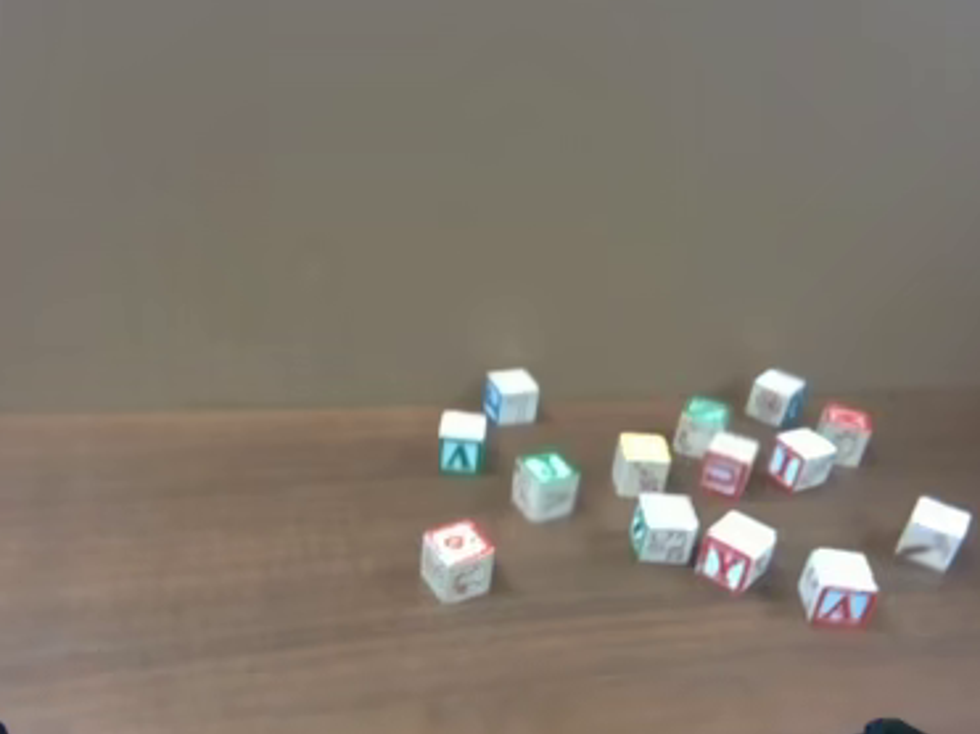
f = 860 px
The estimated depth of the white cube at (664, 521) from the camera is 20 in.
